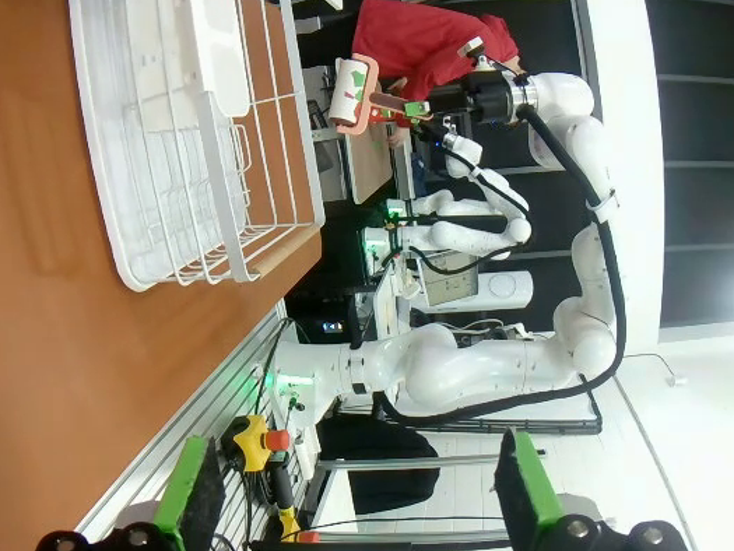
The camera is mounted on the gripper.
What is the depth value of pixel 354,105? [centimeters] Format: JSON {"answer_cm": 78.7}
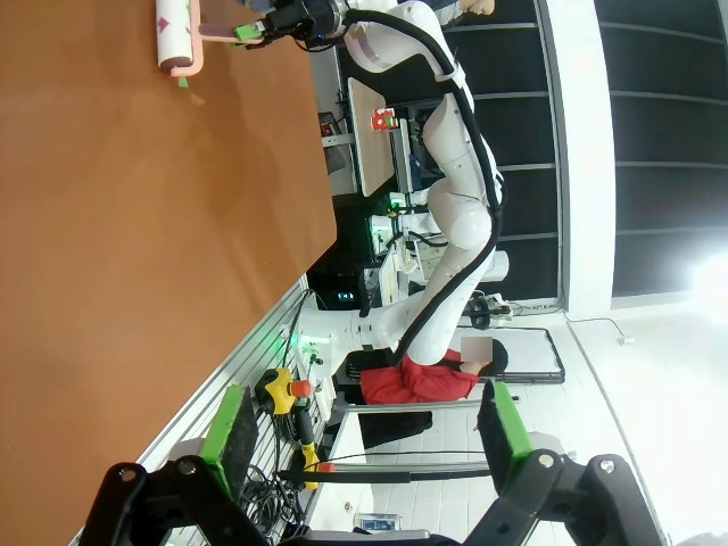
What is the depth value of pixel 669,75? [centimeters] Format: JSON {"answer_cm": 286.4}
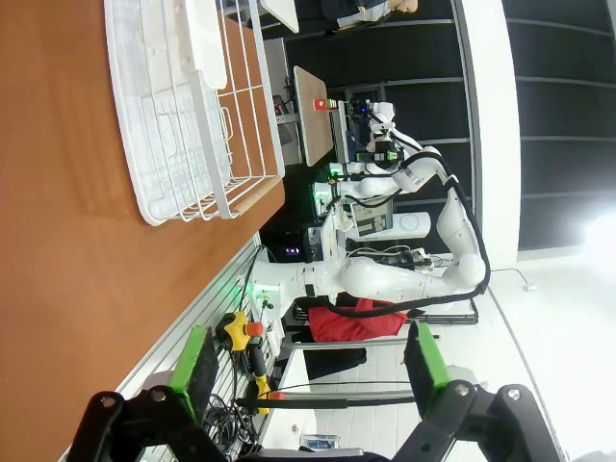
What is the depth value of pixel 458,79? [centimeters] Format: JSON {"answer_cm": 328.3}
